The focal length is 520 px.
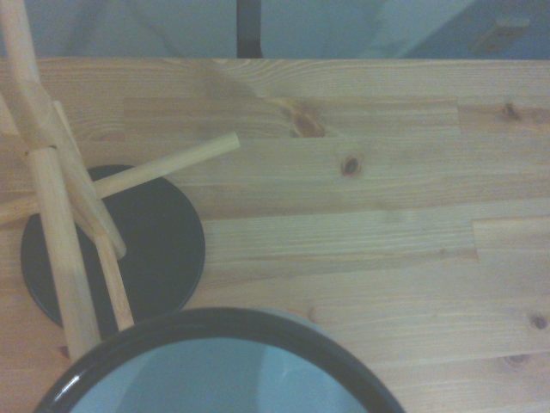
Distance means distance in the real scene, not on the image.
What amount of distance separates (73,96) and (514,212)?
0.457m

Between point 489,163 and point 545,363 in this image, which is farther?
point 489,163

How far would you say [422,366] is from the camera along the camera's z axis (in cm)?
49.7

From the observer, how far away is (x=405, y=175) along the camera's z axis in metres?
0.536

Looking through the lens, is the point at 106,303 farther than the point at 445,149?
No

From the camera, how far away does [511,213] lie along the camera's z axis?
1.791ft

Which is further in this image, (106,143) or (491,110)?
(491,110)

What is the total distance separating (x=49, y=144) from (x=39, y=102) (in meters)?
0.016

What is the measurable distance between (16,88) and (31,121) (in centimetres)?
1.2

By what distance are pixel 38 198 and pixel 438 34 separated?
103.9 centimetres

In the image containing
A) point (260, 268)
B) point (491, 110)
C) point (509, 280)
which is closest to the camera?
point (260, 268)

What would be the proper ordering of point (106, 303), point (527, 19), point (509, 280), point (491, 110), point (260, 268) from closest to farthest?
point (106, 303) < point (260, 268) < point (509, 280) < point (491, 110) < point (527, 19)

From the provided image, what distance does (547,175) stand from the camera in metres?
0.563

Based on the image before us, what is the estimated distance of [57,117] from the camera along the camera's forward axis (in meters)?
0.185

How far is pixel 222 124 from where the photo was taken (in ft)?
1.695

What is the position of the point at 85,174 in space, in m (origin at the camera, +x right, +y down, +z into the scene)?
(-0.086, -0.018, 0.241)

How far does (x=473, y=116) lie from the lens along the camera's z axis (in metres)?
0.563

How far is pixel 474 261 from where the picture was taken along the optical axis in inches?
20.79

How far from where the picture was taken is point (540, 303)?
530mm

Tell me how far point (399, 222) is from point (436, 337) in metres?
0.117

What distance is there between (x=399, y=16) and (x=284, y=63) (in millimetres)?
548

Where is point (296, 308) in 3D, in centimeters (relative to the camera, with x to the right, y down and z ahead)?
(2.2, 9.0, 49.0)

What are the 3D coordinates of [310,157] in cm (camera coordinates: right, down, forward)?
(3.9, -5.5, 52.4)
